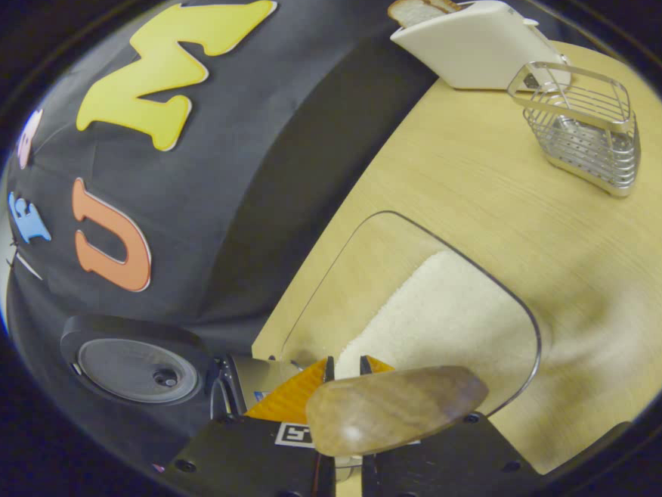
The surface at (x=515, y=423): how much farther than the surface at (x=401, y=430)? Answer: 65 mm
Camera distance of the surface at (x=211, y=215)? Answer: 430 mm
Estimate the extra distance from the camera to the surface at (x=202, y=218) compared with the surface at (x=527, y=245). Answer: 241 mm
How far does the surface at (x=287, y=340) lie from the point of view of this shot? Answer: 518 mm
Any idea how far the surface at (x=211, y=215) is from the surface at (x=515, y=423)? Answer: 561 mm
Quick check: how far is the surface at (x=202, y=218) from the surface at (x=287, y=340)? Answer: 345 mm
